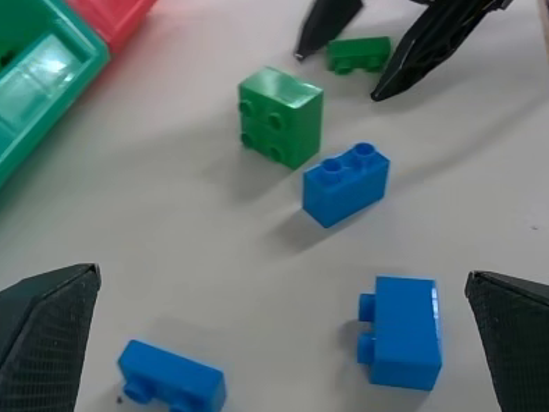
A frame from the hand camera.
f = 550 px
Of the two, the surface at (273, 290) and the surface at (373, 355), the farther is the surface at (273, 290).
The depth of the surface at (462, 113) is 262 millimetres.
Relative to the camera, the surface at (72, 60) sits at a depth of 264 millimetres.
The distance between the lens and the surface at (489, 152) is 244 millimetres.
